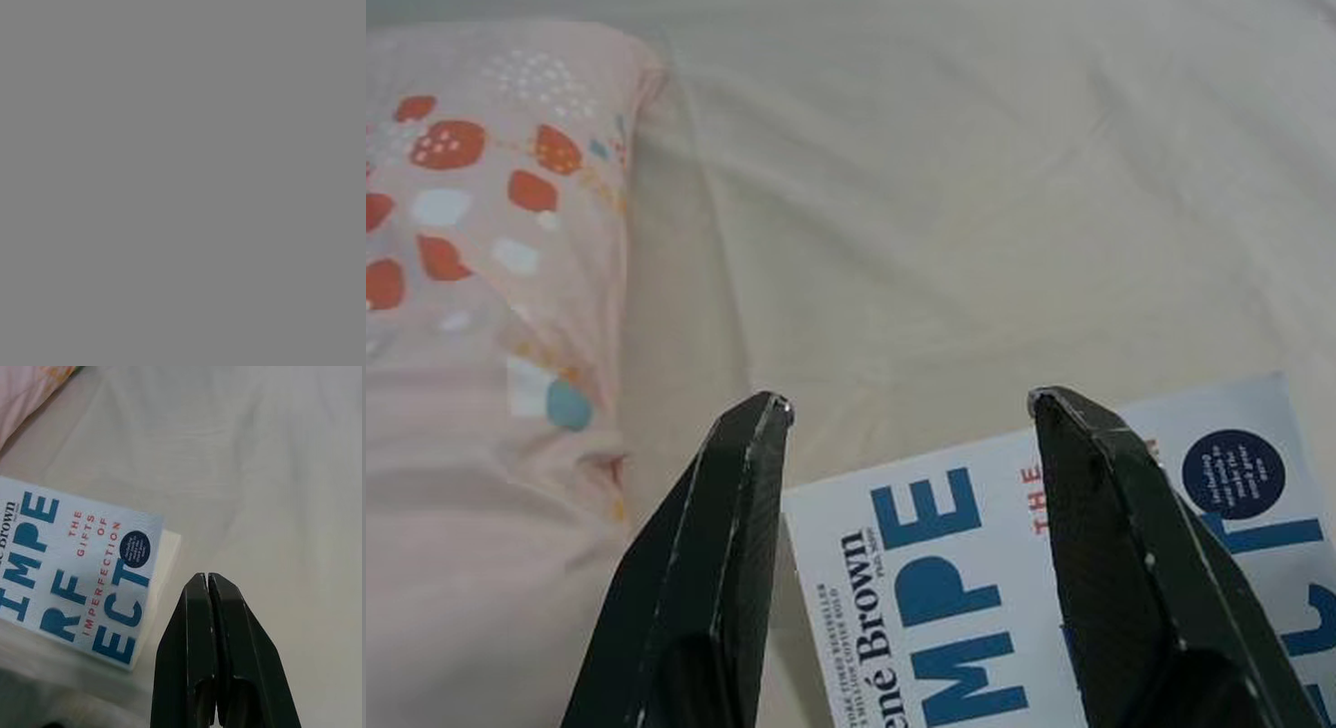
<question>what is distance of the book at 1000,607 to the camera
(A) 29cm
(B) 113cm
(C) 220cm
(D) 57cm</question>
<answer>(A) 29cm</answer>
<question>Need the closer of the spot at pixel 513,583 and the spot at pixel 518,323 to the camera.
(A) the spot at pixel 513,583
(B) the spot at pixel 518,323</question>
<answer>(A) the spot at pixel 513,583</answer>
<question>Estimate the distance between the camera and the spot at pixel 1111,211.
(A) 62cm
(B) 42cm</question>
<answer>(B) 42cm</answer>
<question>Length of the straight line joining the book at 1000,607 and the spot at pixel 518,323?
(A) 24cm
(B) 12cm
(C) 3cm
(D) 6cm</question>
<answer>(A) 24cm</answer>
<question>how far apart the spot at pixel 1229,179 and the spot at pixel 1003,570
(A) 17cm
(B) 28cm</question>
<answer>(B) 28cm</answer>
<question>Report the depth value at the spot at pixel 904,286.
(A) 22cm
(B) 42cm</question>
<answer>(B) 42cm</answer>
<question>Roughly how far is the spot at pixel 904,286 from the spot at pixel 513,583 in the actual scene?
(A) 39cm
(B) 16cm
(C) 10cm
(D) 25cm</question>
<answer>(D) 25cm</answer>
